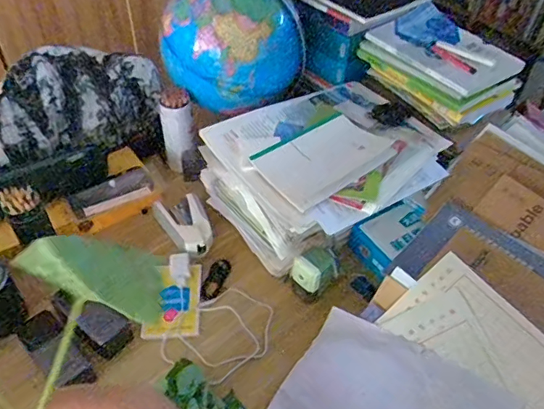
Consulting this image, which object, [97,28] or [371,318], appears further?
[97,28]

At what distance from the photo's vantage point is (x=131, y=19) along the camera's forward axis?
4.684ft

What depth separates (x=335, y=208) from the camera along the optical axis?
75.9 cm

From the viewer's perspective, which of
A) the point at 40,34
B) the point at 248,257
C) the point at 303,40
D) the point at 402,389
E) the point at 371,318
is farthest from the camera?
the point at 40,34

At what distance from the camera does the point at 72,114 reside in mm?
923

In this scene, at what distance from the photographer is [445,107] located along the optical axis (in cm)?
90.4

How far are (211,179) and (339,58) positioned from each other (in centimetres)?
36.3

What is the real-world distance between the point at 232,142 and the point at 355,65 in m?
0.317

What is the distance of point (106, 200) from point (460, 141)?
0.663 meters

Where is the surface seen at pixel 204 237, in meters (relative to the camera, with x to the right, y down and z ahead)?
(-0.121, 0.060, 0.875)

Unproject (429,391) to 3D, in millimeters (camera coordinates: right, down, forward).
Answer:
(221, 263, 678)

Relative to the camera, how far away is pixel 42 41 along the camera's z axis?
1.329 meters

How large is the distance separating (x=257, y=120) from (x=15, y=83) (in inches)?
16.64

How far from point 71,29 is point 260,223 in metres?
0.925

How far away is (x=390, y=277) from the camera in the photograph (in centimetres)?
76.9

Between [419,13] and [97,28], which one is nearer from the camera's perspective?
[419,13]

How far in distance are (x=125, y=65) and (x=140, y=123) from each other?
12.8 cm

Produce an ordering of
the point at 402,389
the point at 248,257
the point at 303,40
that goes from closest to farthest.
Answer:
the point at 402,389
the point at 248,257
the point at 303,40

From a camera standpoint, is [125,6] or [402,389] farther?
[125,6]

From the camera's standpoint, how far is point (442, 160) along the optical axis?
874mm

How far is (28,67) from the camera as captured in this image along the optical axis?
84.1 cm

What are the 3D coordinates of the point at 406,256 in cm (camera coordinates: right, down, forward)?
(23.9, 9.1, 85.2)

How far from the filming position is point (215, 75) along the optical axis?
2.974ft
